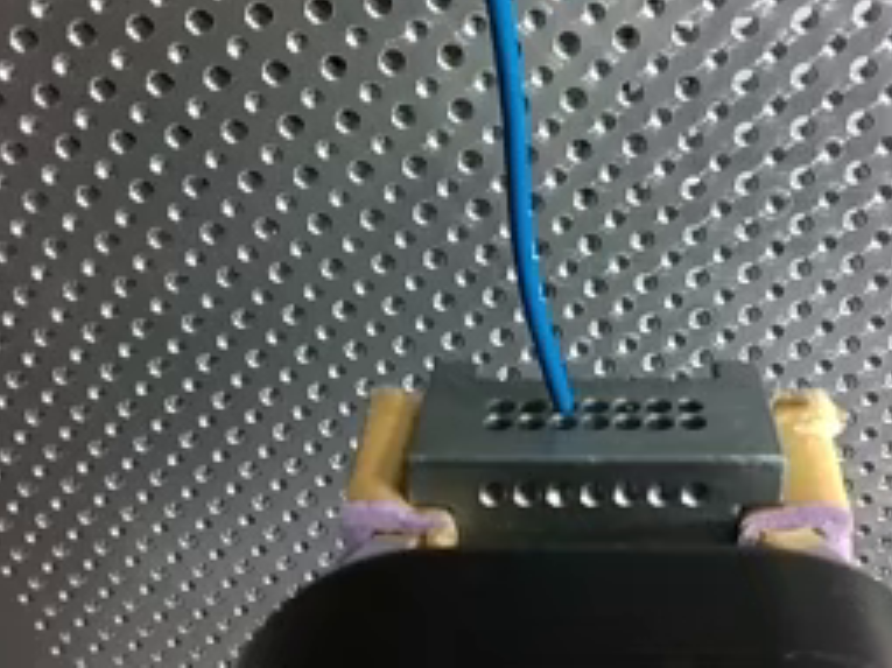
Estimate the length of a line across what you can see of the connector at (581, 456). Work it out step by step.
True size ≈ 3.9 cm
Endpoints: (407, 456), (778, 456)
Apparent size = 778 − 407 = 371 px
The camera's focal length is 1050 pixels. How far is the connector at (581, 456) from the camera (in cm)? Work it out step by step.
Depth = focal length × true size ÷ apparent size = 1050 × 3.9 ÷ 371 = 11.0 cm
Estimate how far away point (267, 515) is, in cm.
47.8
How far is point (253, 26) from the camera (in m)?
0.35
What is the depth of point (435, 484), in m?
0.11
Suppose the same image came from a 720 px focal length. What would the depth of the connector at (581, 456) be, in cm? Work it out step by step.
Depth = focal length × true size ÷ apparent size = 720 × 3.9 ÷ 371 = 7.6 cm
